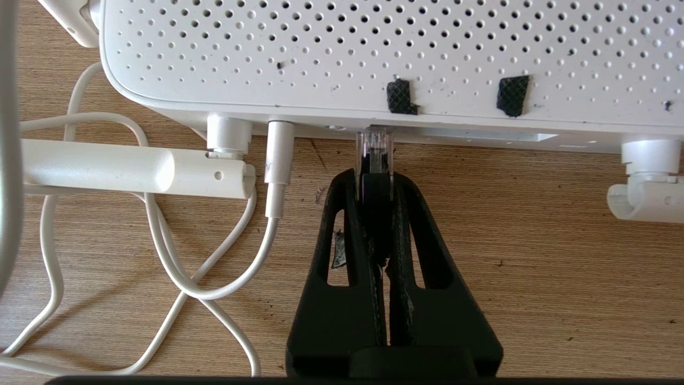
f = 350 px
Between point (133,184) and point (581,322), the nearer to the camera turns out to be point (133,184).
The estimated depth of the white router at (373,54) from the camera is 11.0 cm.
The real-world distance between the white router at (373,54) and point (133,184) is approximately 9.3 cm.
The range from the camera to point (447,105) is 11.0 cm.
Comparing how far point (185,262) and point (240,64) are from the camera, the farther is point (185,262).
The front-to-back separation from point (144,35) back to point (68,104) is 4.3 cm.
